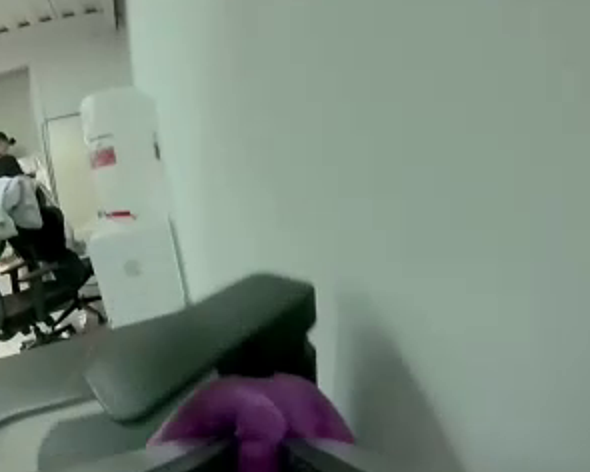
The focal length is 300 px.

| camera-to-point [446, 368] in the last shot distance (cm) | 10.2 |
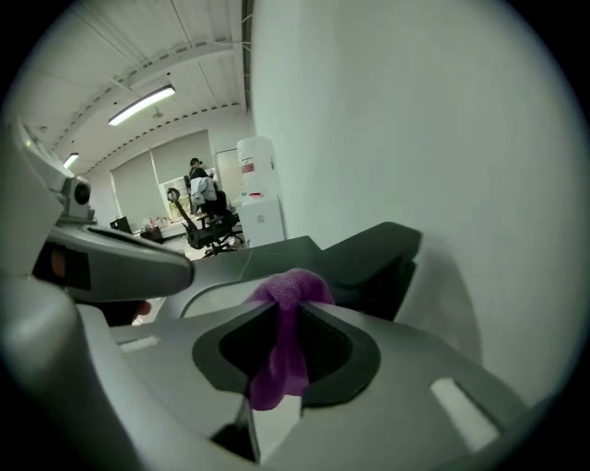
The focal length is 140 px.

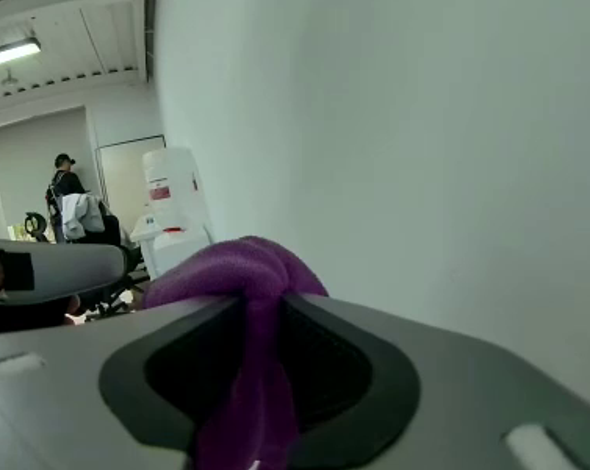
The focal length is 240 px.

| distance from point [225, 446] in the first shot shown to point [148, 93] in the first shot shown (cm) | 124.4 |
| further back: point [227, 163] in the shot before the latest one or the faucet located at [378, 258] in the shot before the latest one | point [227, 163] in the shot before the latest one |
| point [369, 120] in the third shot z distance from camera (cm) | 21.0 |
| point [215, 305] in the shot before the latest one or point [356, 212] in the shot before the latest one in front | point [356, 212] in the shot before the latest one |
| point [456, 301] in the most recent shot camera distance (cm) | 20.6 |
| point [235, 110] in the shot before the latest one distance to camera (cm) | 260.6 |
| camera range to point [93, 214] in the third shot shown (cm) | 166.7 |
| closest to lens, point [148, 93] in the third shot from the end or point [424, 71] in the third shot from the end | point [424, 71] in the third shot from the end |
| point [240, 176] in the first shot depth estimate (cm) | 27.6 |
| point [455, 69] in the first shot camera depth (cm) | 8.4 |
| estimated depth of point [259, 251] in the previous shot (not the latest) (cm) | 49.2 |
